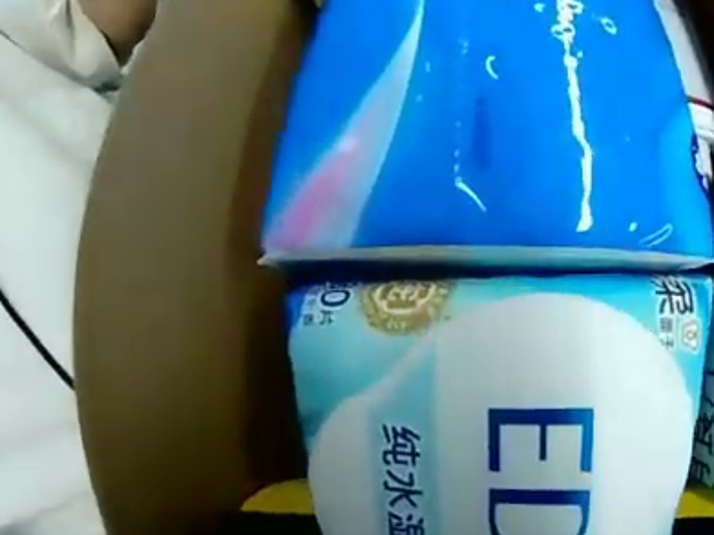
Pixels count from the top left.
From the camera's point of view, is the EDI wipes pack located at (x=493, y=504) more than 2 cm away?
yes
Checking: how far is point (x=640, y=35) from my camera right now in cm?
6.1 cm
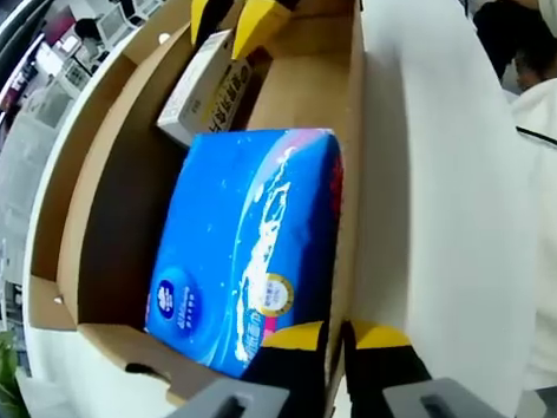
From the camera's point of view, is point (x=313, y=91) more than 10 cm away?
yes
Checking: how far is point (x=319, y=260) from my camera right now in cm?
11.8 cm
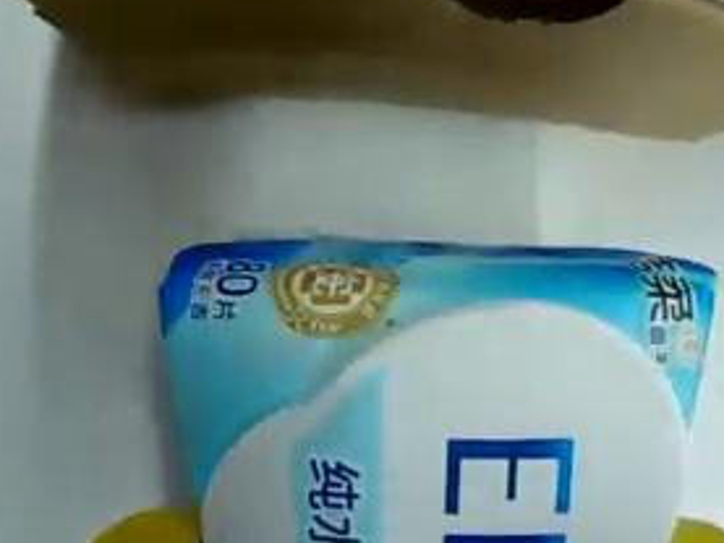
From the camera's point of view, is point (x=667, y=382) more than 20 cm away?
no
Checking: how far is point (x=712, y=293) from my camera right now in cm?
7.7 cm
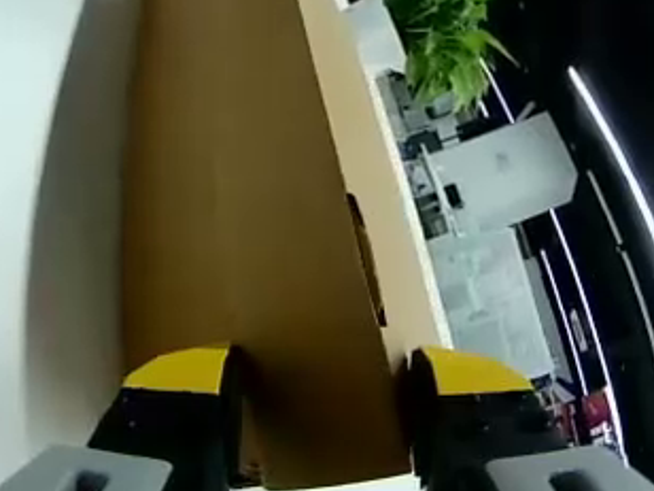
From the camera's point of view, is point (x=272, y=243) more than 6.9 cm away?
yes
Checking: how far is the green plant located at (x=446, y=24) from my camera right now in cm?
70.0 cm
